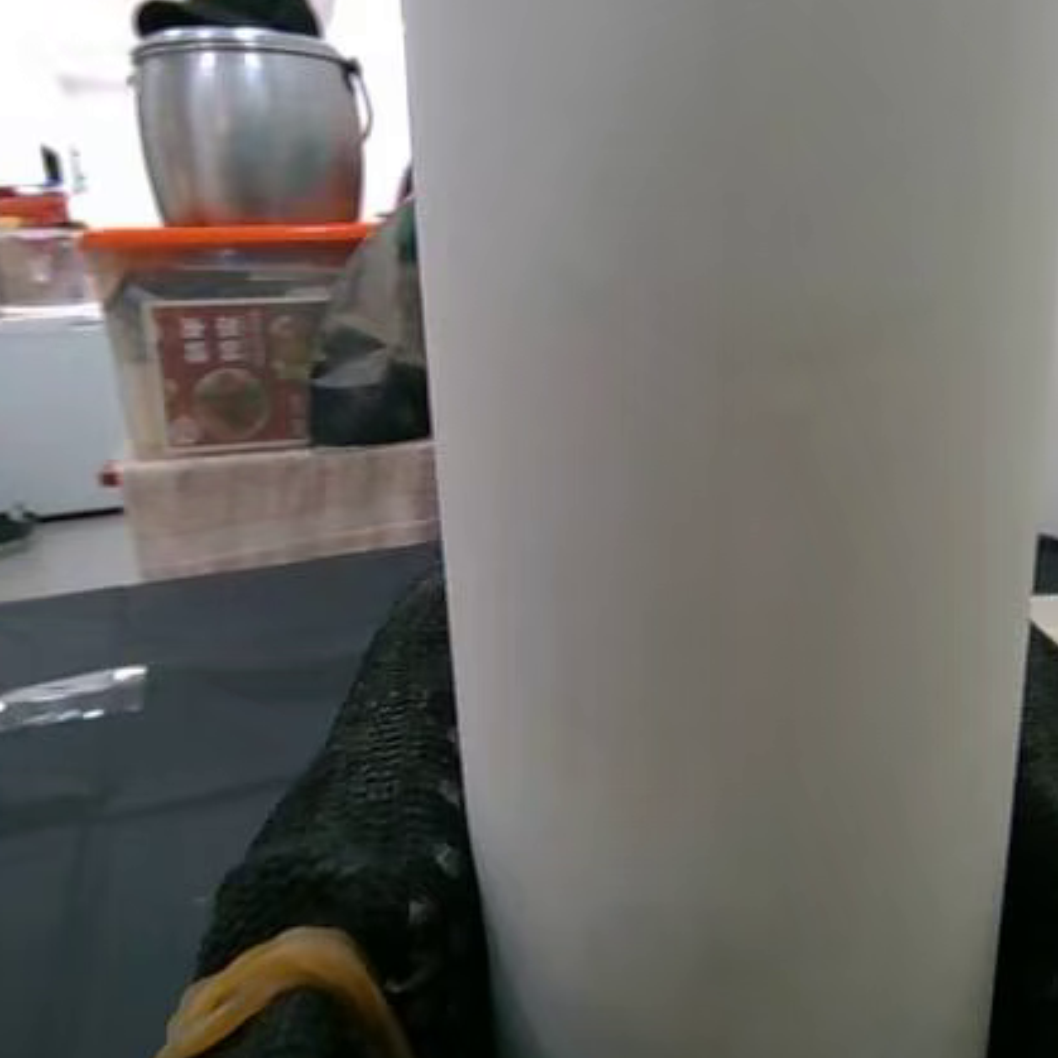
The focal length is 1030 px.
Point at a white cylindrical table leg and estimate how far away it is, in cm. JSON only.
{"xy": [738, 534], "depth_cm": 5.6}
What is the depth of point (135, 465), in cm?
115.2
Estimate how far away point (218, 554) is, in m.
1.190
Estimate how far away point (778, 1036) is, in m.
0.056
